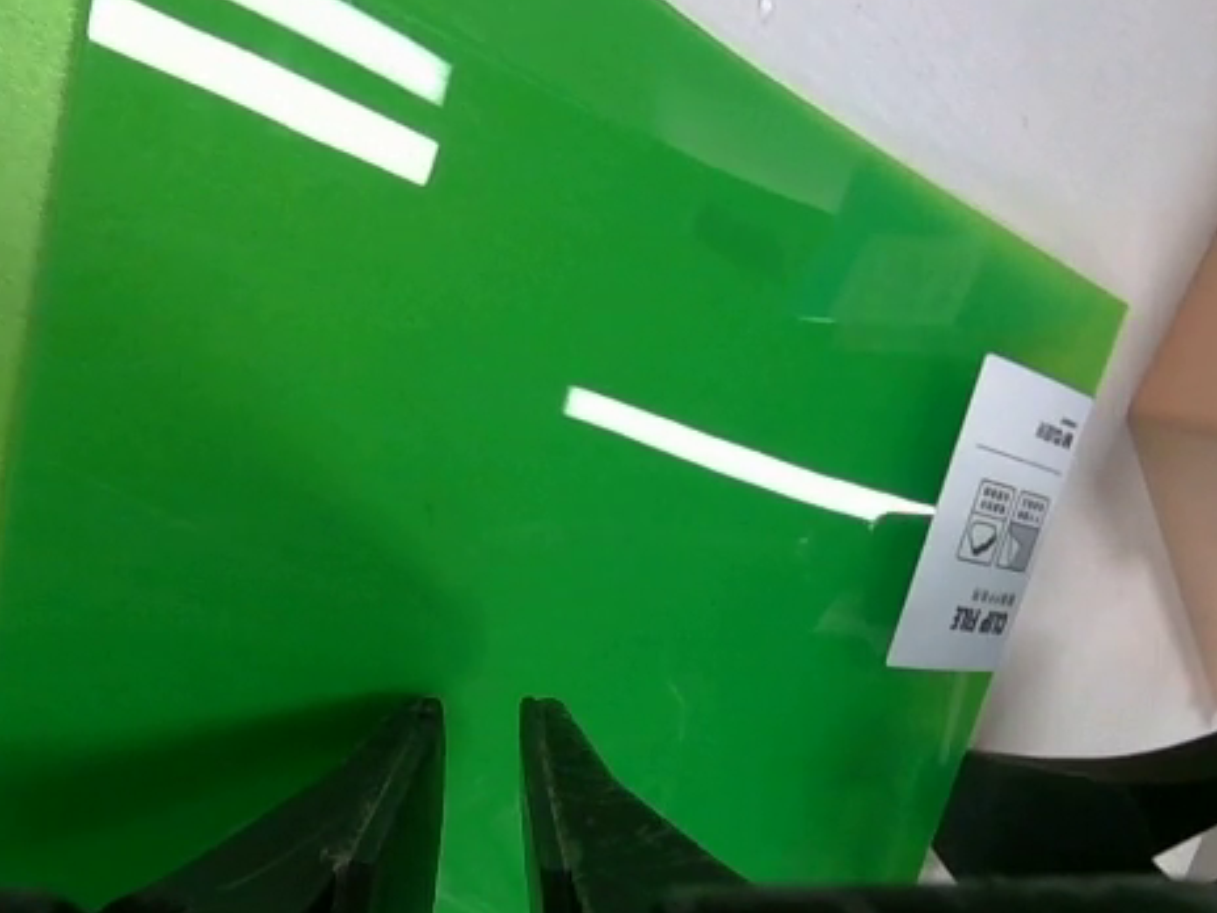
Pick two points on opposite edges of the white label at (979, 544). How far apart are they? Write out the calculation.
Physical span ≈ 7.6 cm
Endpoints: (936, 667), (1040, 376)
Apparent span = √((1040 - 936)² + (667 - 376)²) = 309 px
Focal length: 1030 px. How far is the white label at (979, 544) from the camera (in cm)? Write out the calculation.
Depth = focal length × physical span / apparent span = 1030 × 7.6 / 309 = 25.3 cm
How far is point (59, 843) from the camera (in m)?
0.119
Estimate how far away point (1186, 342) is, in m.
0.310
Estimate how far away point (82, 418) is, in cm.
10.5
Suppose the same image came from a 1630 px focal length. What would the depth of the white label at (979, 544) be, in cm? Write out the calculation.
Depth = focal length × physical span / apparent span = 1630 × 7.6 / 309 = 40.1 cm
